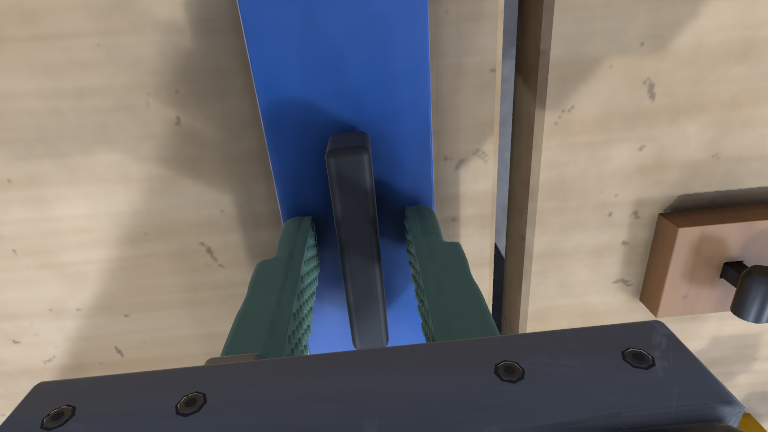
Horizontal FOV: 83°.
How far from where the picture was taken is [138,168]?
179 millimetres

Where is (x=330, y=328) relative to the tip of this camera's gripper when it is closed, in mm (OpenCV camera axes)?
(-14, 41, 22)

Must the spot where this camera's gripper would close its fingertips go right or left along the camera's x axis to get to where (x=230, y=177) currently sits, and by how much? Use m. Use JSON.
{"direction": "left", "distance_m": 0.056}

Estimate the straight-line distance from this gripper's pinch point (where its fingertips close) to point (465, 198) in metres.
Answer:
0.056

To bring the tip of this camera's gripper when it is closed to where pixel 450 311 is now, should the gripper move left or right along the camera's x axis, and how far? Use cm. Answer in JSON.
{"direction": "right", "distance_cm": 2.4}

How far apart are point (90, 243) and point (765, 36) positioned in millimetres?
293

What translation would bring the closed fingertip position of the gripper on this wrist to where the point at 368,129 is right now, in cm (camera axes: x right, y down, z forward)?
(0.3, -3.7, -1.5)

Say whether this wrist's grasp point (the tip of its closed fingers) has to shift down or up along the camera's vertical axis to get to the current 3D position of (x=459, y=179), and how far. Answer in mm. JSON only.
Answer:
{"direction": "up", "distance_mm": 23}

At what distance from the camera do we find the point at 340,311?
0.182m

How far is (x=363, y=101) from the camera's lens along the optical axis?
0.145 metres

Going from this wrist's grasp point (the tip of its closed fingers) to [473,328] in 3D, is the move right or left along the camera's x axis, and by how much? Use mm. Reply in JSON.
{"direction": "right", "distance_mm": 28}

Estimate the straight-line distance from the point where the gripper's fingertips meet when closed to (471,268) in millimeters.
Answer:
71

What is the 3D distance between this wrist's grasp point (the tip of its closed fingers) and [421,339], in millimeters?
60

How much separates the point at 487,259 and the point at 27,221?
0.674 feet

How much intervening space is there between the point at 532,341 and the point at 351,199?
0.076 m

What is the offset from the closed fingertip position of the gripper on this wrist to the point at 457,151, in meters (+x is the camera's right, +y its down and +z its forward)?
(0.040, -0.034, 0.020)

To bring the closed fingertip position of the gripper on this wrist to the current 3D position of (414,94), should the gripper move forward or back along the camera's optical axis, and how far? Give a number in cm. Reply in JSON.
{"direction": "back", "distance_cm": 1.9}

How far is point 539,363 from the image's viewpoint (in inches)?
2.75

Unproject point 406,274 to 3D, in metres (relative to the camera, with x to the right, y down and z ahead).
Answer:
(0.009, 0.024, 0.175)

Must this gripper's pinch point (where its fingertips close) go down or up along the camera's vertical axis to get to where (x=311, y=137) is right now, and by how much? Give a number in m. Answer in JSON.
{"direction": "up", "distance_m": 0.034}
